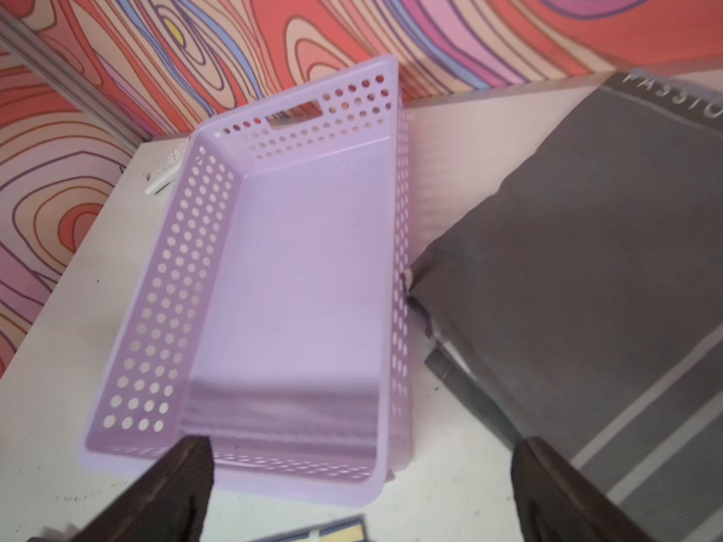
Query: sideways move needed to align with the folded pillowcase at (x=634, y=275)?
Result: 18 centimeters right
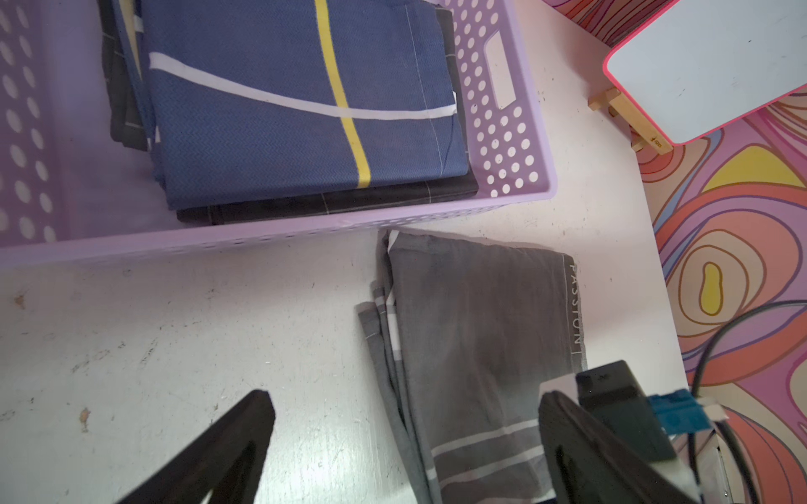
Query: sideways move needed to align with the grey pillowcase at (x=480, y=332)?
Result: 8 centimeters right
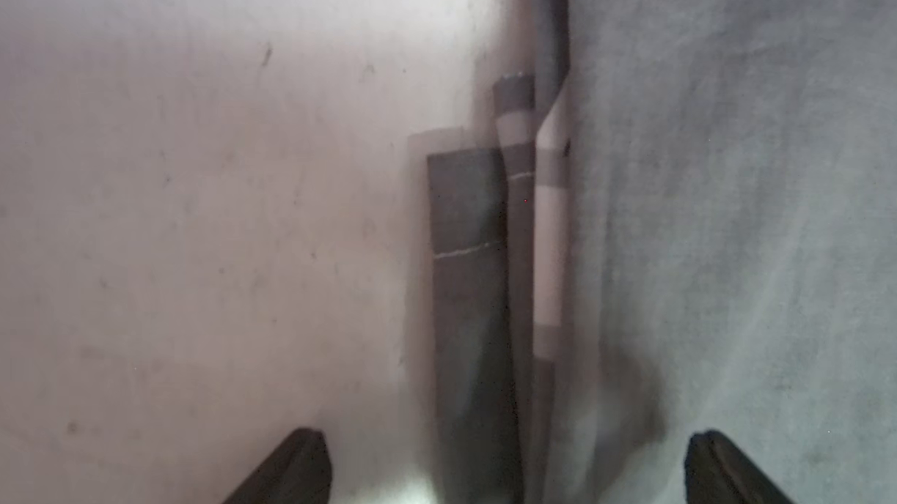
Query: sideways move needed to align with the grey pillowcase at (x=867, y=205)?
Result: 9 centimeters right
